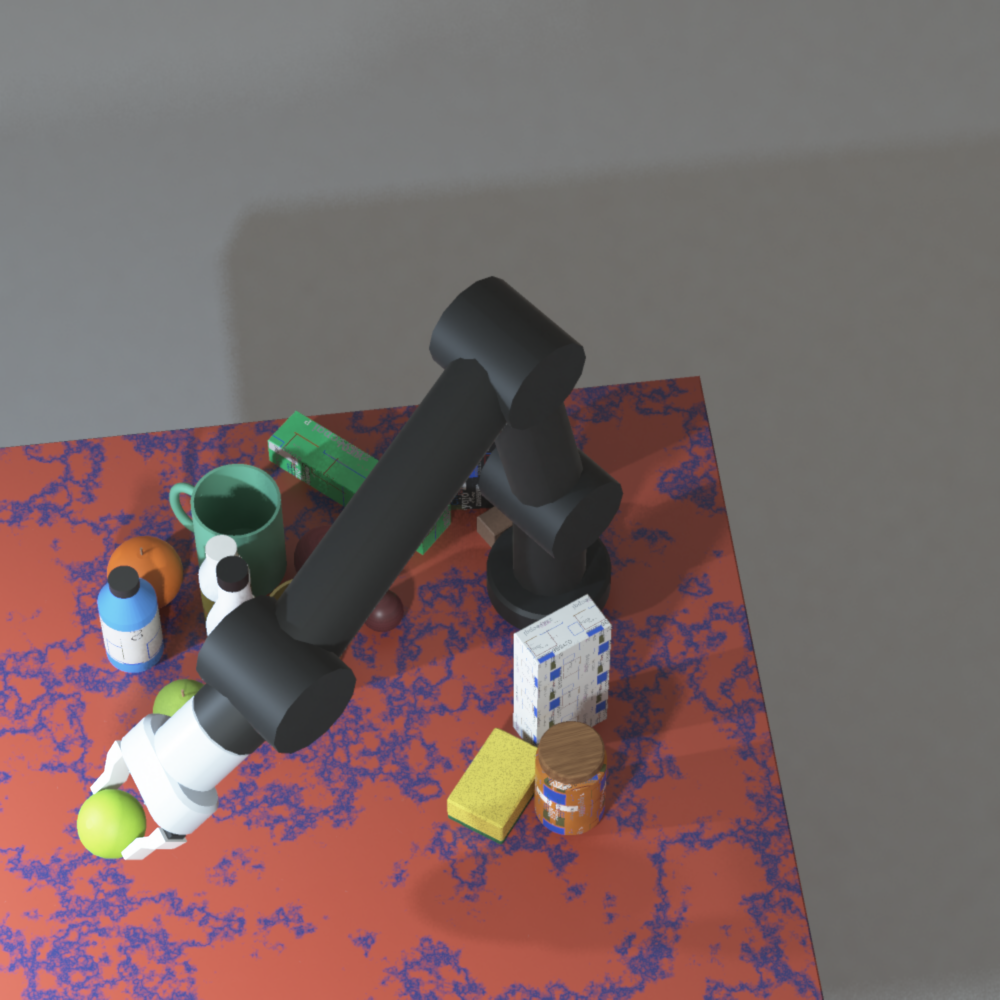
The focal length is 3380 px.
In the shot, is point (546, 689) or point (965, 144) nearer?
point (546, 689)

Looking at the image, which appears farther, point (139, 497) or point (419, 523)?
point (139, 497)

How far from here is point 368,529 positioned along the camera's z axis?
2913mm

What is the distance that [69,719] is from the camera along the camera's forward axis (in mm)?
3289

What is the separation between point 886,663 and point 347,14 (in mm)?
1266

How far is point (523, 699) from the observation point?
321.2 centimetres

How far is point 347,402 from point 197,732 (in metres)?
1.471

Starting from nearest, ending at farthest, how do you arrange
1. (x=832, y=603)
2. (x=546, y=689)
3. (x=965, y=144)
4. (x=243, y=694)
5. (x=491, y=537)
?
(x=243, y=694) → (x=546, y=689) → (x=491, y=537) → (x=832, y=603) → (x=965, y=144)

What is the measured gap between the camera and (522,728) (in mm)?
3259

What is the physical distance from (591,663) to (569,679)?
0.026m

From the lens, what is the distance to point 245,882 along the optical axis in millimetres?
3188

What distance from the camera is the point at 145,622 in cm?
325.5

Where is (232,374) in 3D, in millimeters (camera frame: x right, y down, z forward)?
(-347, -163, 4379)

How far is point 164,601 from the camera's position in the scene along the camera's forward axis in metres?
3.327

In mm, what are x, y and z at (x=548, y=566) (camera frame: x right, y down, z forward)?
(47, 65, 3283)

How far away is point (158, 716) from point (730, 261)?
5.546ft

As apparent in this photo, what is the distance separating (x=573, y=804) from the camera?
3160 mm
